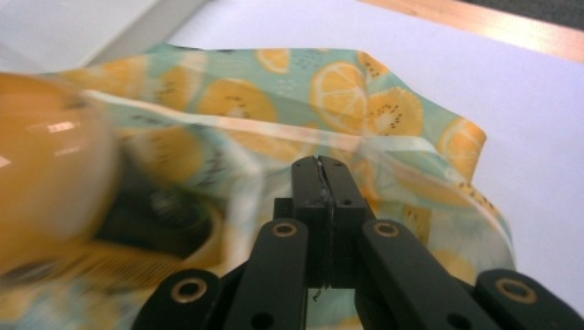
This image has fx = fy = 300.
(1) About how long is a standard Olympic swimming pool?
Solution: An Olympic swimming pool is 50 metres long.
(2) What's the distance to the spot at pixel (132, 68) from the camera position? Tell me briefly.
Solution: That's 6.4 in.
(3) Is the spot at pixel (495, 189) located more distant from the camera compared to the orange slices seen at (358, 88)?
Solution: Yep.
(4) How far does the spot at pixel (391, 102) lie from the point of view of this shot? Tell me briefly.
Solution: 6.5 in from the camera.
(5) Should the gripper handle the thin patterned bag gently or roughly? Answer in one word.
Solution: Gently
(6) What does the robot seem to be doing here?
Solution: Handling a fruit-patterned bag
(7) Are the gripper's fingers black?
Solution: Yes, they are black.
